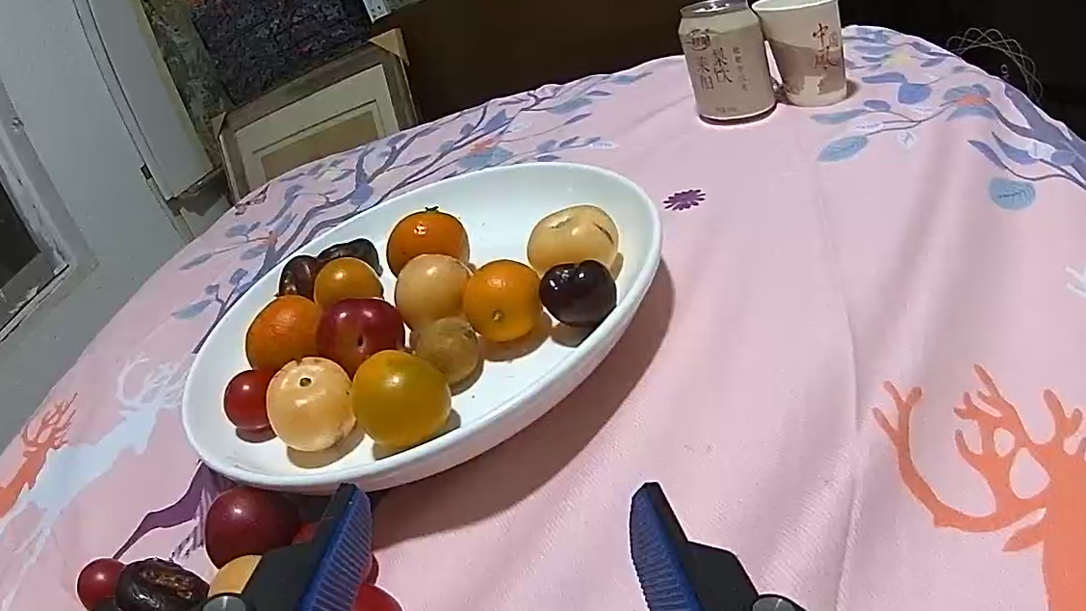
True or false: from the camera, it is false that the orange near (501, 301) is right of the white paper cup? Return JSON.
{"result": "true"}

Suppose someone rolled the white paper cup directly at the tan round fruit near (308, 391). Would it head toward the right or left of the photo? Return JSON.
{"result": "left"}

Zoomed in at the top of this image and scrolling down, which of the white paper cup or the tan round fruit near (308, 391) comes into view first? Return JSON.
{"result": "the white paper cup"}

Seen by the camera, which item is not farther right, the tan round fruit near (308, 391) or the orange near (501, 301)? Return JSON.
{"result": "the tan round fruit"}

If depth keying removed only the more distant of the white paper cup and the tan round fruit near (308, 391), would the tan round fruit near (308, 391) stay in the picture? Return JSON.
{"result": "yes"}

